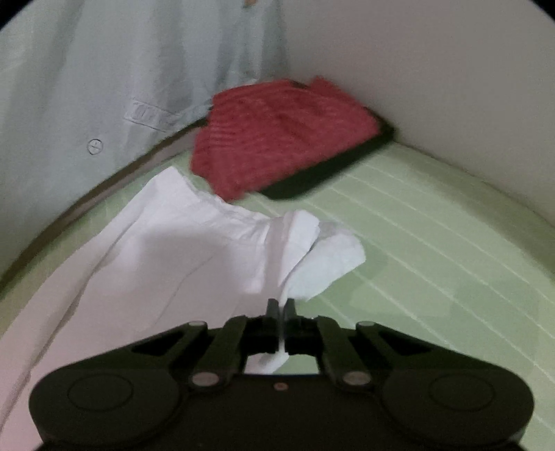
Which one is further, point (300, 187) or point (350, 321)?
point (300, 187)

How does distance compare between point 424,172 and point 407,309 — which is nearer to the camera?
point 407,309

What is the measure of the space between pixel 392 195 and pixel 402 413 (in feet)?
1.014

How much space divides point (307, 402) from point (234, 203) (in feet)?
0.981

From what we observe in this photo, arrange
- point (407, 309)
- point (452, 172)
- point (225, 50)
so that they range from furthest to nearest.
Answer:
point (225, 50)
point (452, 172)
point (407, 309)

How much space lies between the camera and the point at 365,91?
0.352 metres

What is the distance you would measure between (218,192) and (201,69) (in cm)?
27.3

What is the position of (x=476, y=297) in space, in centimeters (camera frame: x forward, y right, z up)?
(19.5, 18.9, -5.5)

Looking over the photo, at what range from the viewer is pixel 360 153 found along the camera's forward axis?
0.366 meters

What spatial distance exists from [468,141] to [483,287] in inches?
7.86

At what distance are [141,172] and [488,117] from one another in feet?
1.815

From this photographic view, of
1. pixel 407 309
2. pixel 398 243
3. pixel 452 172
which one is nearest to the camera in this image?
pixel 407 309

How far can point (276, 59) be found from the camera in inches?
17.28

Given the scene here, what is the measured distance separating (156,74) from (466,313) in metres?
0.537

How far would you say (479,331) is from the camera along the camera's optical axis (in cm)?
17.3

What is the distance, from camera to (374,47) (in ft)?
0.929

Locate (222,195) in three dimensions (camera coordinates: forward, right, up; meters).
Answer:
(0.320, -0.077, 0.058)

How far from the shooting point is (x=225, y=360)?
63 millimetres

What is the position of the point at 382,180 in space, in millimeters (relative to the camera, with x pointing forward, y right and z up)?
(335, 139, 85)

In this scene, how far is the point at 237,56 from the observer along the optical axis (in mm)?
406

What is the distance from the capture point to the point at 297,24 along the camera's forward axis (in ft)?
1.133

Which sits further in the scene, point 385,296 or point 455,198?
point 455,198

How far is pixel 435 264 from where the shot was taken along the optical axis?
0.755ft
